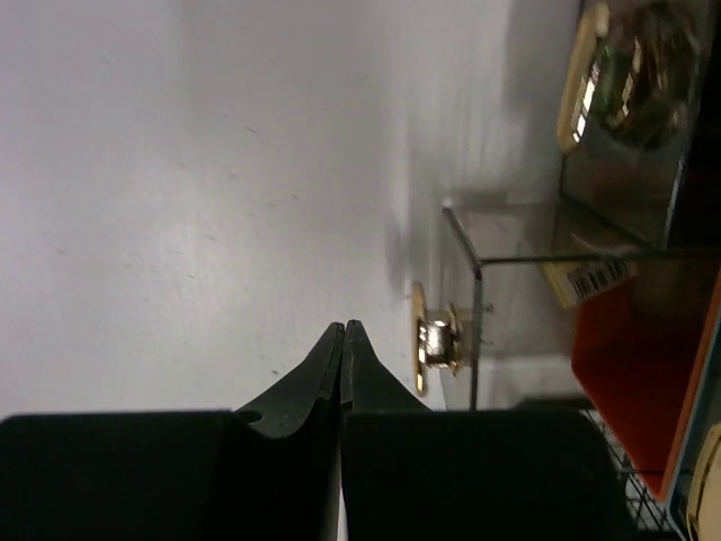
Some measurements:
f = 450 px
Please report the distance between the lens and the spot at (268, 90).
6.5 inches
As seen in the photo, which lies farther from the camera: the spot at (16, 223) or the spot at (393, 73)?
the spot at (16, 223)
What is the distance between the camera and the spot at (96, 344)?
8.3 inches
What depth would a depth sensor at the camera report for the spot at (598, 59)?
4.7 inches
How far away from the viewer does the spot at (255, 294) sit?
7.8 inches
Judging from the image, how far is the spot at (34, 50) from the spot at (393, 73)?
5.2 inches
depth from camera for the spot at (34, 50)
6.4 inches
